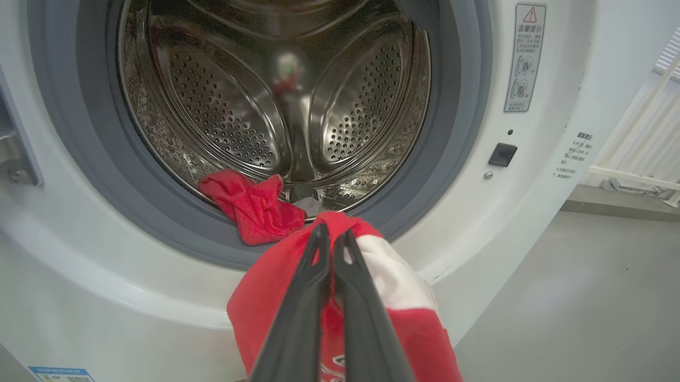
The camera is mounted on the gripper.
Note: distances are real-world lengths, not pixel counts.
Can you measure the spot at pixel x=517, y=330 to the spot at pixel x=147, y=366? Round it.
0.82 meters
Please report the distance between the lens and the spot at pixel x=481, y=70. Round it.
0.21 meters
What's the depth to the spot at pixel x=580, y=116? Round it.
0.22 meters
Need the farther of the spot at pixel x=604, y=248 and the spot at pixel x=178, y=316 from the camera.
The spot at pixel x=604, y=248
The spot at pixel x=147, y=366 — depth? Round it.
0.33 meters
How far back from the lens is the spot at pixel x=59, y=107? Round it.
0.17 meters
